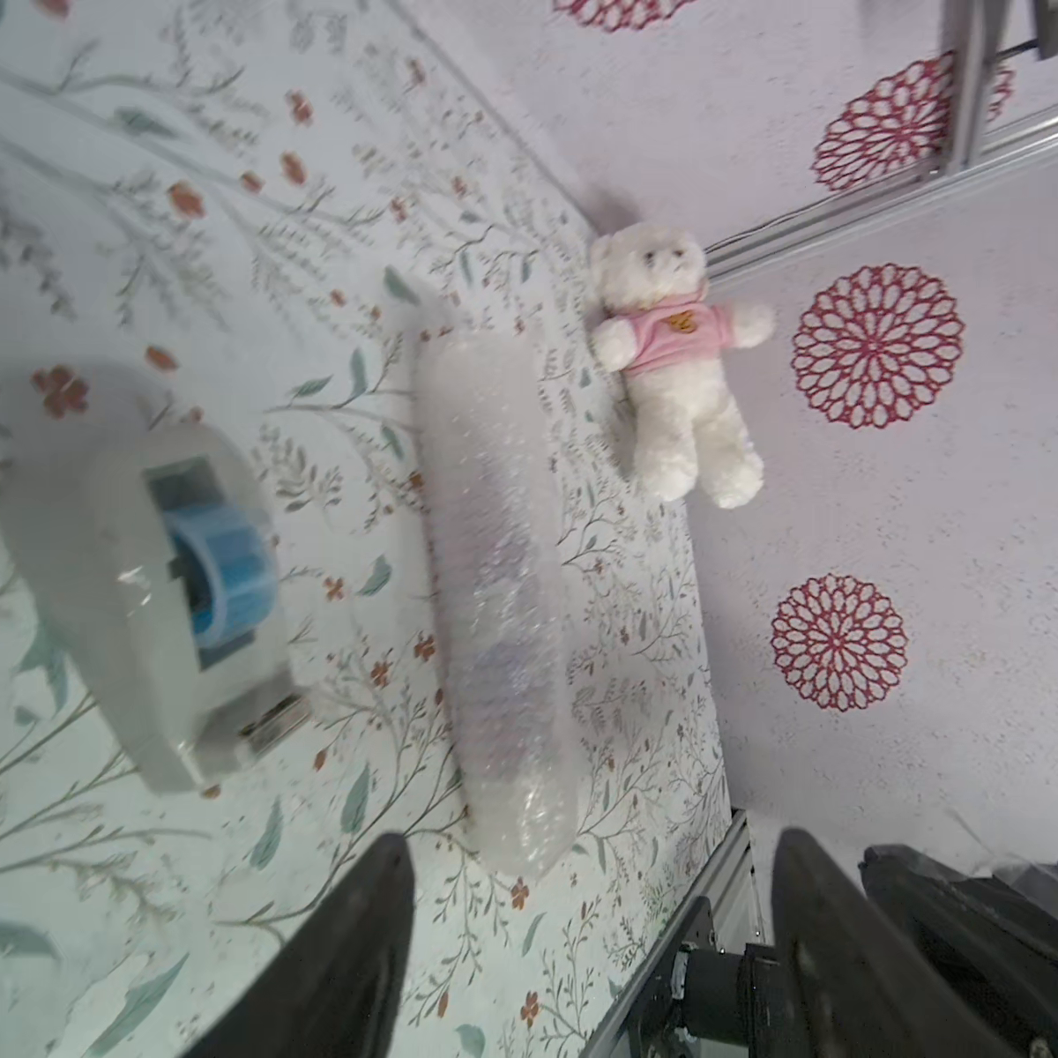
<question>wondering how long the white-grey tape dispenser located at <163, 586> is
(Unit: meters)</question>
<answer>0.108 m.</answer>
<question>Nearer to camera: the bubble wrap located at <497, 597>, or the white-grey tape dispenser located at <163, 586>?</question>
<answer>The white-grey tape dispenser.</answer>
